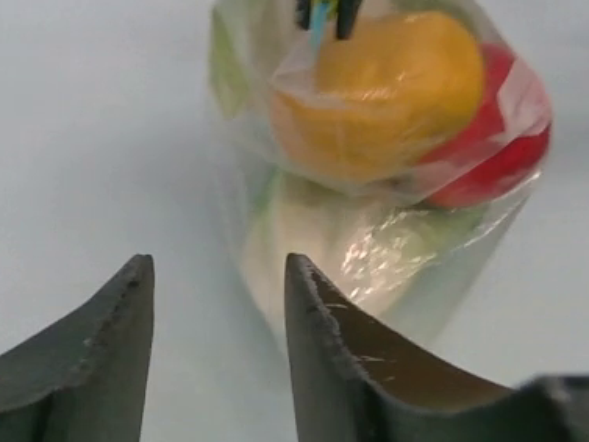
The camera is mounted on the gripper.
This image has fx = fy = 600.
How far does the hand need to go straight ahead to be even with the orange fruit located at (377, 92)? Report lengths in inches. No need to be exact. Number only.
3

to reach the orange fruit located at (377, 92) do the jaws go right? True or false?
True.

